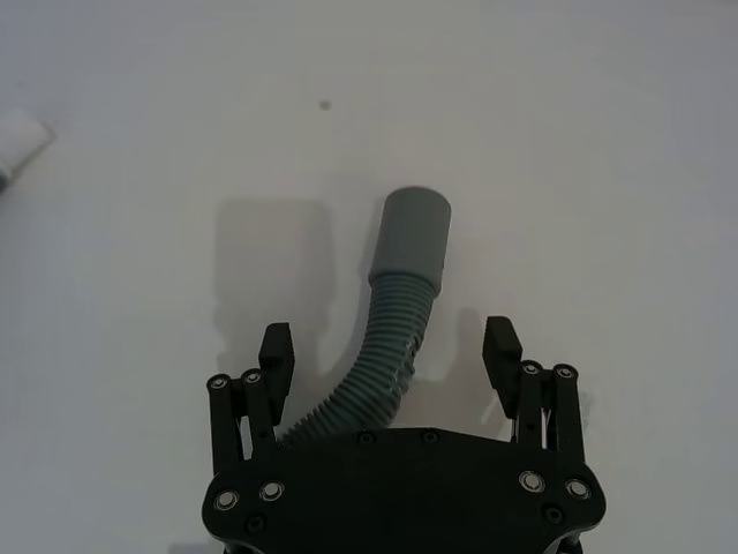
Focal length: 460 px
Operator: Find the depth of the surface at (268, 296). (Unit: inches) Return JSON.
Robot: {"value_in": 7.5}
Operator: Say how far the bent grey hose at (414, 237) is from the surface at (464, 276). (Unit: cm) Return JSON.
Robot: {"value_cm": 4.0}
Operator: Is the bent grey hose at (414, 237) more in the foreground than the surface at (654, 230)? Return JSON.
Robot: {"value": true}
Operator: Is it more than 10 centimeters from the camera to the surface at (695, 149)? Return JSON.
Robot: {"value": true}
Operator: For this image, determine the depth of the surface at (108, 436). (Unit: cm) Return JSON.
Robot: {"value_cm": 16.5}
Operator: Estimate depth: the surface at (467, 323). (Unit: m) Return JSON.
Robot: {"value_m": 0.192}
